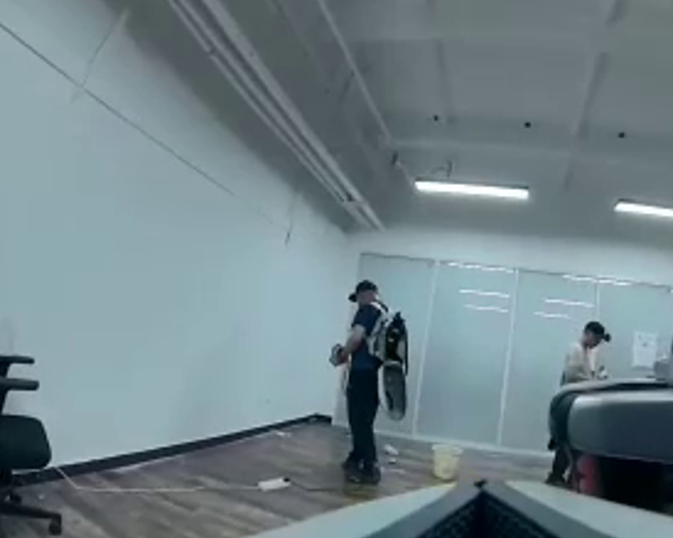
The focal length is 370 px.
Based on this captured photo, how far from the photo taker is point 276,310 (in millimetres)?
3805

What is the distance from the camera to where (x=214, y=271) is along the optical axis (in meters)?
3.062

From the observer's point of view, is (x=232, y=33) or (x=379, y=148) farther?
(x=379, y=148)

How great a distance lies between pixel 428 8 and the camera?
103.23 inches

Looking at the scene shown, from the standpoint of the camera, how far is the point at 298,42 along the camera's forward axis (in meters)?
2.971

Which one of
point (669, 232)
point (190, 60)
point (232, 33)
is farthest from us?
point (669, 232)

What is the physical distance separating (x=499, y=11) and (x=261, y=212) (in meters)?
2.601

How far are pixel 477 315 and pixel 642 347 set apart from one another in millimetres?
2073

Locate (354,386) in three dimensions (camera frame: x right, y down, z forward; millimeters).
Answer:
(109, 867, 2718)

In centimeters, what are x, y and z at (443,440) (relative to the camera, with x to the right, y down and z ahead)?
(115.3, 202.2, 396.1)

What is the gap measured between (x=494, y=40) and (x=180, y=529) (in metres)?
3.873

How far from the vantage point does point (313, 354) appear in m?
4.404

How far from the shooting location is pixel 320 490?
2.345m

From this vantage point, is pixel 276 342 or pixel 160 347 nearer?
pixel 160 347

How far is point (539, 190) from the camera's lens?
426.2 cm

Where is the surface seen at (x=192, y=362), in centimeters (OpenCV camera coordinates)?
(-110.6, 67.8, 287.2)

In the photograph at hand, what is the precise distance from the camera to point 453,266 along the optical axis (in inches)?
175.66

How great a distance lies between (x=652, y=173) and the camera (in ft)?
10.360

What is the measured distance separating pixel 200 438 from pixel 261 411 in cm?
79.2

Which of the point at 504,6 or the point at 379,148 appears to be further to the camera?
the point at 379,148

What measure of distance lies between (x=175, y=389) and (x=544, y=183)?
4426 millimetres

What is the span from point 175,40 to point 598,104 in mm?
3520

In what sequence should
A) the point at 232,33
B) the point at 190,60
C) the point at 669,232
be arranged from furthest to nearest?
the point at 669,232 > the point at 190,60 > the point at 232,33
